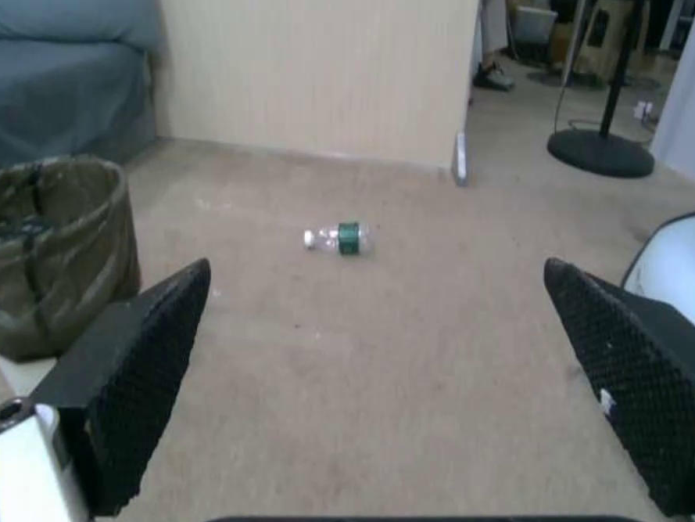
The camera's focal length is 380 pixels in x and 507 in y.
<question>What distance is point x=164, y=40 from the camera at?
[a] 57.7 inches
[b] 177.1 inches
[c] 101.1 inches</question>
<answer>[a]</answer>
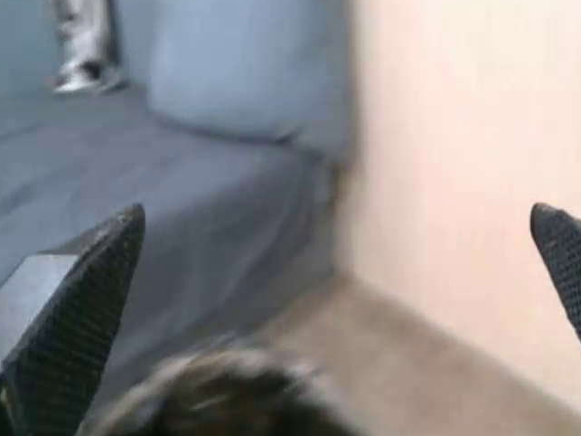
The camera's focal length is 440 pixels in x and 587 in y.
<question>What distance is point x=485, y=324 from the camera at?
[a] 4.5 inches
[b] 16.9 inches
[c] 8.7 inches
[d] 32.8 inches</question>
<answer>[d]</answer>
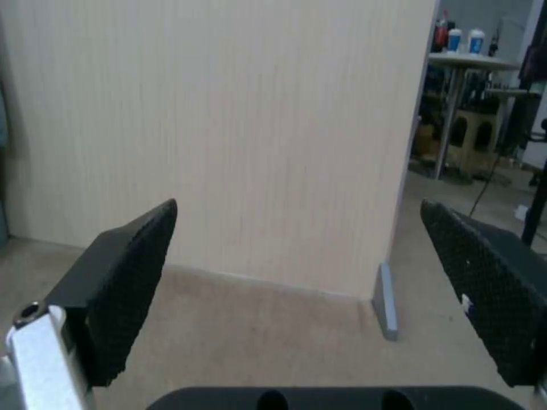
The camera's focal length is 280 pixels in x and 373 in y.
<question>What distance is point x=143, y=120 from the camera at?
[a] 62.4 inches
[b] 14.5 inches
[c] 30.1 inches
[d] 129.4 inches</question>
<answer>[c]</answer>
